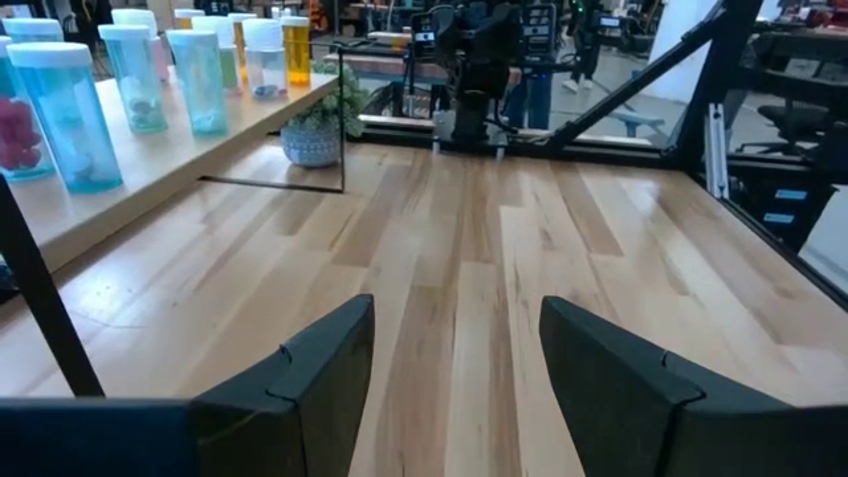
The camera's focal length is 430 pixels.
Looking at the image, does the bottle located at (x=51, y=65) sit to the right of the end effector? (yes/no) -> no
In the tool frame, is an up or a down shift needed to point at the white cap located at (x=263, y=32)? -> up
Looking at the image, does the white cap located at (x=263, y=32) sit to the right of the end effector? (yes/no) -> no
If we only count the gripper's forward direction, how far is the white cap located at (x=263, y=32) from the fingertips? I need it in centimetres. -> 30.0 centimetres
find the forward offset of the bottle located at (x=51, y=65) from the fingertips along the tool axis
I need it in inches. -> 3.6 inches
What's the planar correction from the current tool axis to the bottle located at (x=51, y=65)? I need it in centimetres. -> left by 16.5 centimetres, up by 6.4 centimetres
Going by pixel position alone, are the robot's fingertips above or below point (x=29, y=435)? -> above
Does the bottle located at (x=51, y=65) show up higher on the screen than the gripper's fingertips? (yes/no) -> yes
